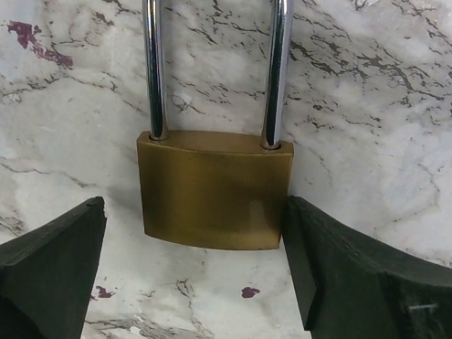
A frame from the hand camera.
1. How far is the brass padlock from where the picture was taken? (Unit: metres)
Estimated at 0.131 meters.
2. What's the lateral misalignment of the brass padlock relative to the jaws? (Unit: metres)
Probably 0.008 meters to the right.
